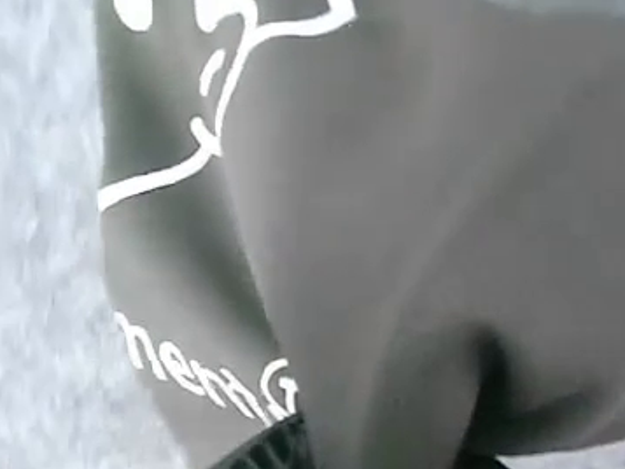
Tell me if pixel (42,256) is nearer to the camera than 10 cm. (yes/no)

No

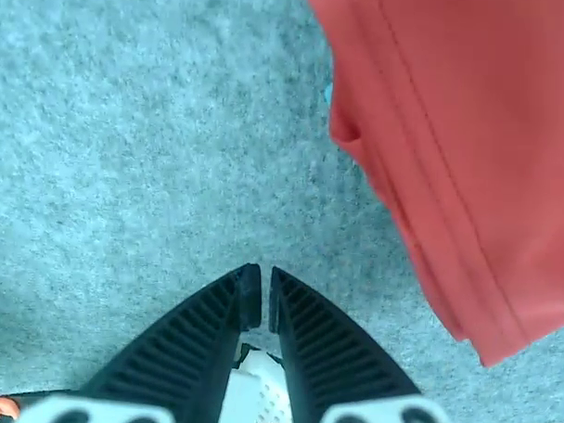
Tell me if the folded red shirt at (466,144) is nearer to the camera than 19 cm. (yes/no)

Yes

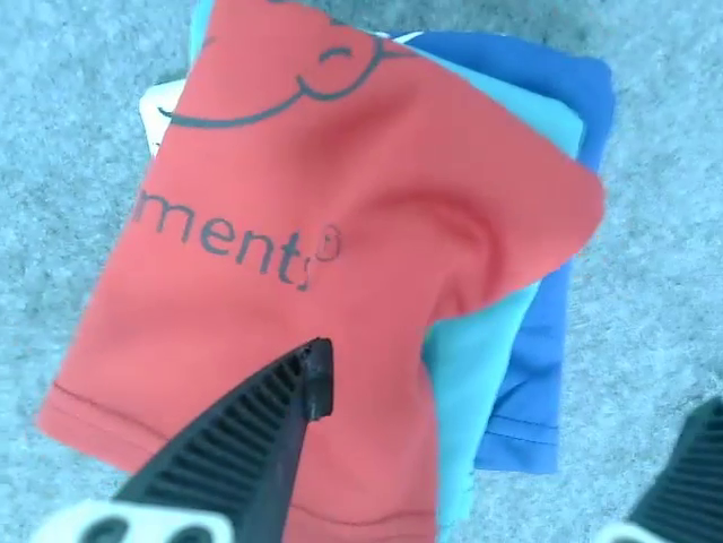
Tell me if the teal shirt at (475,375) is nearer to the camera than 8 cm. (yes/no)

No

